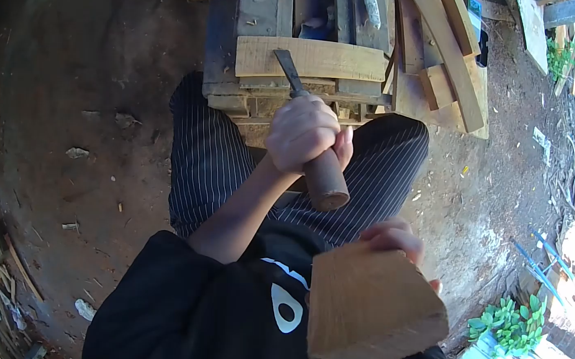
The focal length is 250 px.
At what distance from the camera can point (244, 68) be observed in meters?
0.343

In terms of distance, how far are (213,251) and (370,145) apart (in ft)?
1.266

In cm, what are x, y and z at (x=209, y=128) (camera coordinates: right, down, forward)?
(-15.3, -9.8, 46.7)

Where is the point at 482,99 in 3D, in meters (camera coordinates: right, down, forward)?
(0.487, -0.192, 0.460)

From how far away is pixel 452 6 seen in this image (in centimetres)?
33.6

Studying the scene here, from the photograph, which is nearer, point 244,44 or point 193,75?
point 244,44

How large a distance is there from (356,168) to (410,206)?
0.893 m

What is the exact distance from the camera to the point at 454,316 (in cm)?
161.7

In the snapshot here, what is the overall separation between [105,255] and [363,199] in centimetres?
132.2

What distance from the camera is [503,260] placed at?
153.4cm

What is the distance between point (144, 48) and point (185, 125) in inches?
31.13

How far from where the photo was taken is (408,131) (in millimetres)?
497

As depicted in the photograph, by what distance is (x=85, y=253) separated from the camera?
1.037 meters

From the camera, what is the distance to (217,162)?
45.3 centimetres

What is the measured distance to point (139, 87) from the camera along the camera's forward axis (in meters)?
0.918

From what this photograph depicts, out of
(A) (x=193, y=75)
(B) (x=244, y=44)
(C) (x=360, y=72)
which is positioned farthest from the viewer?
(A) (x=193, y=75)

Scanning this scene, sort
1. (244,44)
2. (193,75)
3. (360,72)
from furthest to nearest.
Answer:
(193,75) > (360,72) > (244,44)

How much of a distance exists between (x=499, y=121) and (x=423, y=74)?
4.663 feet

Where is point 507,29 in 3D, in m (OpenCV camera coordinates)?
(1.746, -1.151, 1.107)

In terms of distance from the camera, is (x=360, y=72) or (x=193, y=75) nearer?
(x=360, y=72)

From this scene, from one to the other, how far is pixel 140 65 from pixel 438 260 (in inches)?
78.66

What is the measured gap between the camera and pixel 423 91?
44.0 centimetres
